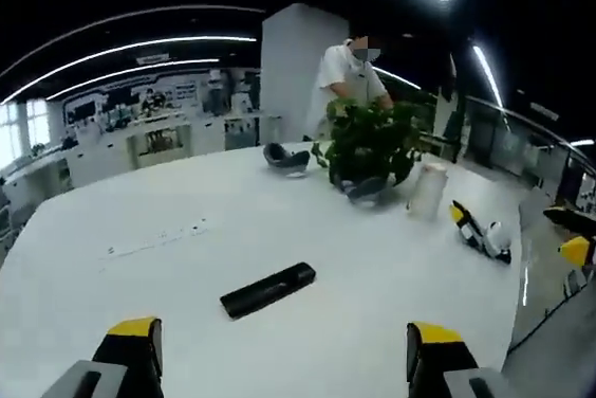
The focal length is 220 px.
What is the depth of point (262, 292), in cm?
29.6
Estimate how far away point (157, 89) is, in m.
2.964
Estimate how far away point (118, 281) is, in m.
0.294
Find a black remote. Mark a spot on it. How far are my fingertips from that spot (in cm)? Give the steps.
Where the fingertips would meet: at (281, 296), depth ≈ 12.4 cm
Black remote: at (267, 289), depth ≈ 30.1 cm
Forward = object depth − fingertip depth = 30.1 − 12.4 = 17.7 cm
Right of the fingertips ≈ -2.3 cm
Down from the fingertips ≈ 6.1 cm
Total distance = √(forward² + right² + down²) = √(17.7² + (-2.3)² + 6.1²) = 18.9 cm
